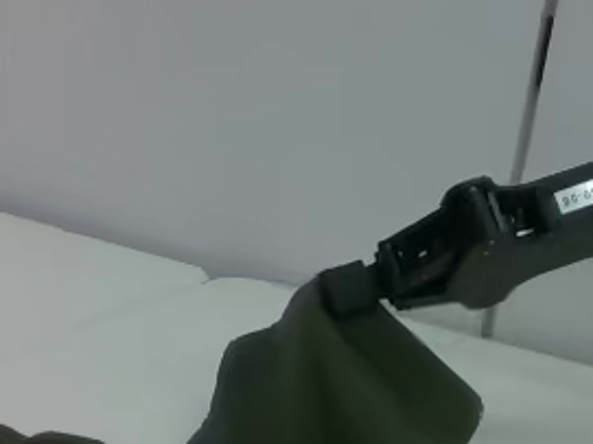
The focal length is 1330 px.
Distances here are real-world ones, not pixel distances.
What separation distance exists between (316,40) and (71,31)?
0.600 feet

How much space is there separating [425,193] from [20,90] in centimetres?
30.7

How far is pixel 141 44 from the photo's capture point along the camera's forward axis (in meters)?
0.914

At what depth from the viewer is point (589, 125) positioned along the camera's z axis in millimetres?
799

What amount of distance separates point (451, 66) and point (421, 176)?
71 mm

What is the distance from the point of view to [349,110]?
2.821 feet

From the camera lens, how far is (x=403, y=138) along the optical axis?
2.783ft

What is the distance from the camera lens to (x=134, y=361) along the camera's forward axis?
69.3cm

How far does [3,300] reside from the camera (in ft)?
2.498

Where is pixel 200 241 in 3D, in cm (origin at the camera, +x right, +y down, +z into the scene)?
(-6.6, 1.4, 92.1)

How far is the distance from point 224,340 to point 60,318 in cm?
9.2

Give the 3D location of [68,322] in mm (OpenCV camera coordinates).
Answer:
(-126, 56, 739)

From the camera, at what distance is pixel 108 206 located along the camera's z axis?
946 millimetres

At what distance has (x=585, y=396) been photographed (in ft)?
2.466

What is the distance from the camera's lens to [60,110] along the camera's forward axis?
3.112 feet

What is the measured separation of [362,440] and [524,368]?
295 mm

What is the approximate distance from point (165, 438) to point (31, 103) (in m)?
0.426

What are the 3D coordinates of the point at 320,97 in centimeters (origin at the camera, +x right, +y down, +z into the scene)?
(1.6, -8.0, 86.6)
